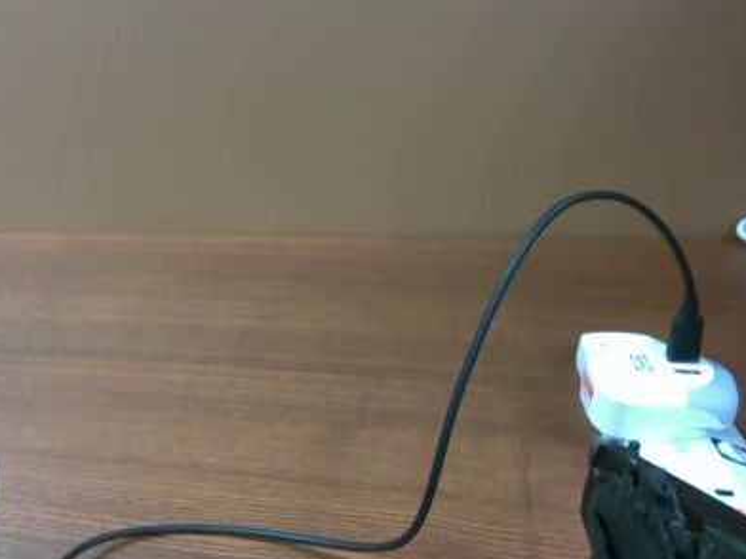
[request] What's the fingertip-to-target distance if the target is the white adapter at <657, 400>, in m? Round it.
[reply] 0.28 meters away.
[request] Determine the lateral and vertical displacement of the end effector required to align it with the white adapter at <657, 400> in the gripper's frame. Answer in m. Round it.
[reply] Go 0.18 meters to the right and 0.13 meters down.
